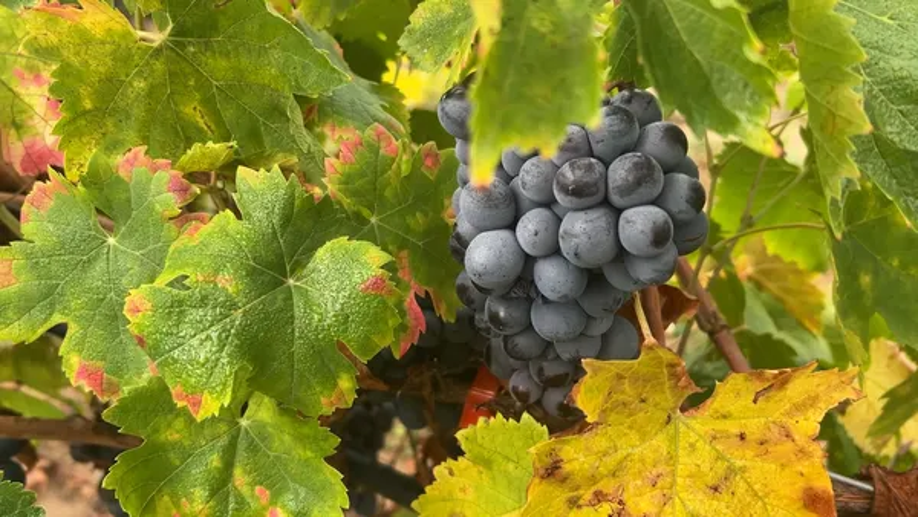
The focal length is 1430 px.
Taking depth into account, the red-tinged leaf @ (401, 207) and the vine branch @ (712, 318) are 0.117 meters apart.
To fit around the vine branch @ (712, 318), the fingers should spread 0.008 meters.
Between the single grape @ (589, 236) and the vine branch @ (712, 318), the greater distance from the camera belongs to the vine branch.
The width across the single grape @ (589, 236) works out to 0.015 meters.
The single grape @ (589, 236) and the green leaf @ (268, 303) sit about 0.085 meters from each other.
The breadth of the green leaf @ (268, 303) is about 0.066 meters.
